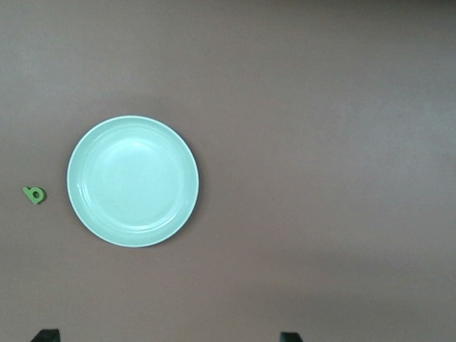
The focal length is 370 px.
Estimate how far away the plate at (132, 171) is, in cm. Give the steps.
Physical size ≈ 19.8 cm
Edges: (67, 181), (198, 181)
Size in pixels = 198 − 67 = 131 px
Distance = focal length × physical size / size in pixels = 370 × 19.8 / 131 = 55.9 cm
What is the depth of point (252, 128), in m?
0.577
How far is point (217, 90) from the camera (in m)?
0.569
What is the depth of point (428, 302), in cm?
61.9
